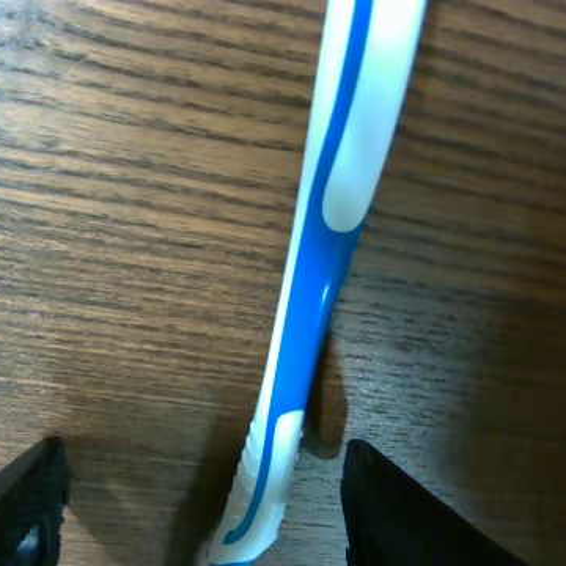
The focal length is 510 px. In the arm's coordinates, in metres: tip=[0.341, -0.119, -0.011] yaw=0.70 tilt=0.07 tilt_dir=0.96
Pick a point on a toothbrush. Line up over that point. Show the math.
Toothbrush: pixel (371, 29)
Spot straight below the gripper: (201, 449)
Offset right in the image ≈ 0.019 m
Offset up in the image ≈ 0.073 m
Image right, in the arm's axes = (cos(yaw), sin(yaw)) = (cos(0.70), sin(0.70)) = (0.765, 0.644)
Image up, in the arm's axes = (-sin(yaw), cos(yaw)) = (-0.644, 0.765)
Move = offset right × image right + offset up × image up = 0.019 × (0.765, 0.644) + 0.073 × (-0.644, 0.765) = (-0.032, 0.068) m
New position = tip + move = (0.341, -0.119) + (-0.032, 0.068) = (0.309, -0.051) m
Distance to move = √((-0.032)² + 0.068²) = 0.075 m
Lined up already (within 0.02 m)? 0.075 ≥ 0.02, so no
